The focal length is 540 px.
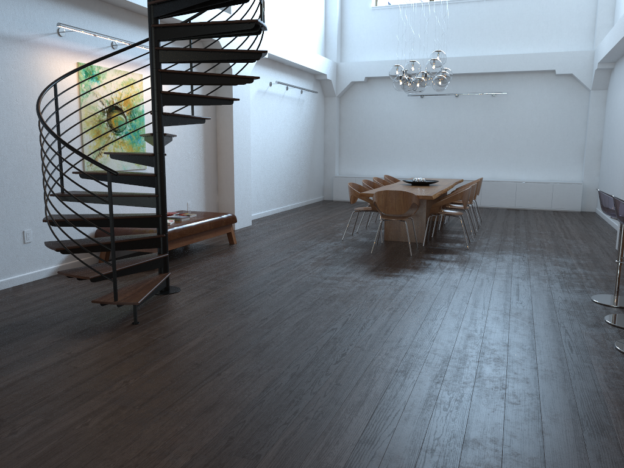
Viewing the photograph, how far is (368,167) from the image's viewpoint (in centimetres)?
1352

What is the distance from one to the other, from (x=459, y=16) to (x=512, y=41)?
1310 mm

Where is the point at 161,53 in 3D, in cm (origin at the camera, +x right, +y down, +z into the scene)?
(-134, -161, 480)

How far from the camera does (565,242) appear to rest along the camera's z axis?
7.88 metres

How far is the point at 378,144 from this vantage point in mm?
13354

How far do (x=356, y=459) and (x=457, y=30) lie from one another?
11799 mm

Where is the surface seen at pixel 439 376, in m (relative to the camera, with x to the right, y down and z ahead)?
(0.77, 0.87, 3.29)

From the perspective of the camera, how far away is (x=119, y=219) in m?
4.87

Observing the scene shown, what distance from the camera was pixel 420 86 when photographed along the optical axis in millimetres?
7994

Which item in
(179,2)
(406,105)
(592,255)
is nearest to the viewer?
(179,2)

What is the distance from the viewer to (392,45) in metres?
12.9

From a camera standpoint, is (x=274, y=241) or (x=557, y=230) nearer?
(x=274, y=241)

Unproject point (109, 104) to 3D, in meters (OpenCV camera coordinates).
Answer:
(-2.39, -1.53, 6.38)

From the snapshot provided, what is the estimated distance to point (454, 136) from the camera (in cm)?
1268

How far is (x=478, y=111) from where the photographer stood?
12412mm

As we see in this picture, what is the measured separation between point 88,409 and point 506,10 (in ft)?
39.6

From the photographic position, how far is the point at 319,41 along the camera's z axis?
12729 millimetres

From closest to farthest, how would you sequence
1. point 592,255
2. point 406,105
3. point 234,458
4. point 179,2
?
point 234,458
point 179,2
point 592,255
point 406,105

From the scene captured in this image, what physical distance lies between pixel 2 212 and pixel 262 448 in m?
3.98

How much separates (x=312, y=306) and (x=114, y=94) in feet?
12.2

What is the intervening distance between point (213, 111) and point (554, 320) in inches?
240

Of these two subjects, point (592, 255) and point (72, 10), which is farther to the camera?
point (592, 255)

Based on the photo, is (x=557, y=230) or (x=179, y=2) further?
(x=557, y=230)
